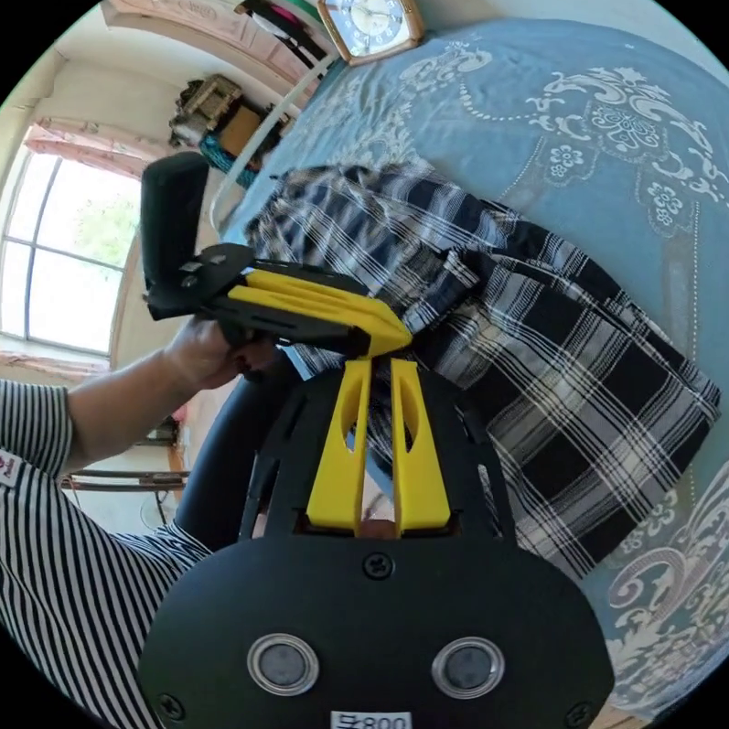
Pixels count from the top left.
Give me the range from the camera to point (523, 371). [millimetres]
215 millimetres

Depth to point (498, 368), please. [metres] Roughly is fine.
0.23 metres

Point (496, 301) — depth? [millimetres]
237 millimetres

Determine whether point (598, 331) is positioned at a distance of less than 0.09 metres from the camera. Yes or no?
no

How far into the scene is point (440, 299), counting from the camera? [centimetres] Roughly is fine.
28 centimetres

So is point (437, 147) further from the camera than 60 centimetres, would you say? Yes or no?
no

